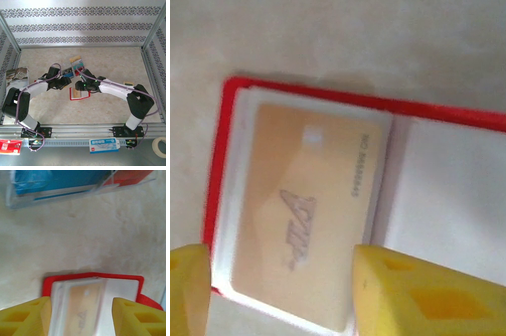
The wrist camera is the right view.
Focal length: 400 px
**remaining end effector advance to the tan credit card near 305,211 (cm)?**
6.6 centimeters

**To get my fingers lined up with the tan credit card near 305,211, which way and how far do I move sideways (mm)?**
Right 11 millimeters

